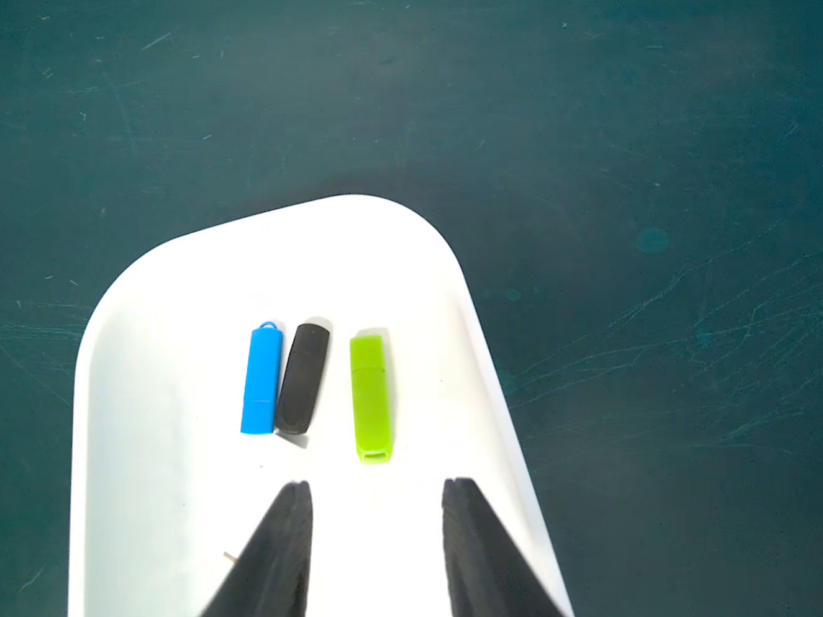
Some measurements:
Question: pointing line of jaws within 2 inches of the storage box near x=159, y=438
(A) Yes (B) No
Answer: (B)

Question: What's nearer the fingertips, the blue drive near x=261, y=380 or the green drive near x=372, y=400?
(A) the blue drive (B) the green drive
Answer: (B)

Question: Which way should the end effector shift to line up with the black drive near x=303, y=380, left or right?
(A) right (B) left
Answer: (B)

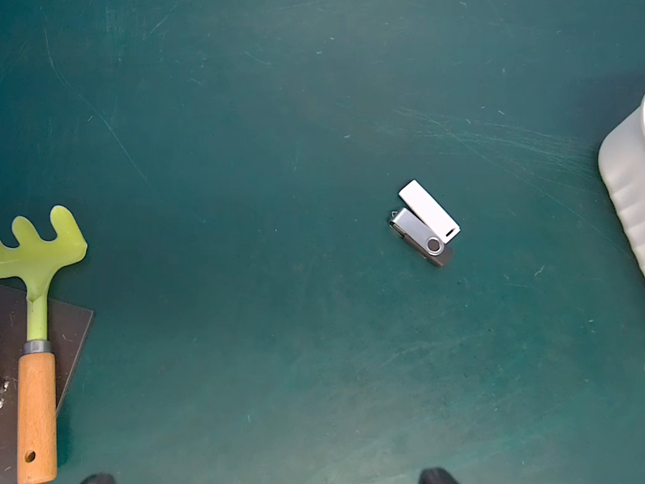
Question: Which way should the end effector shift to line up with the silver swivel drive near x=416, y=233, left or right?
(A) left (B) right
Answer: (B)

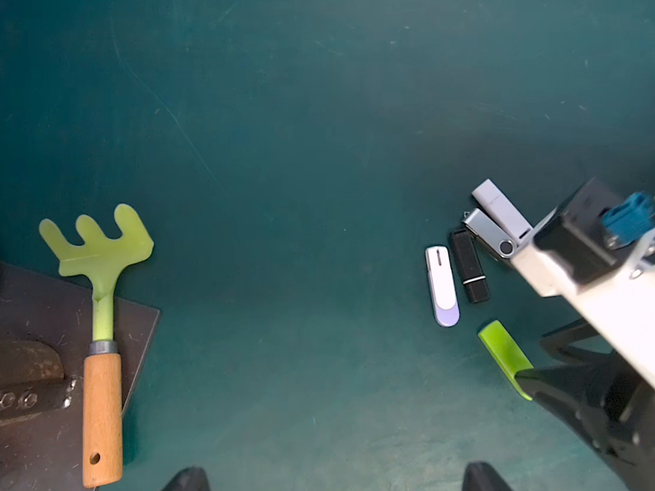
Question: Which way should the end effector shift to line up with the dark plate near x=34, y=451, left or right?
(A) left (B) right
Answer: (A)

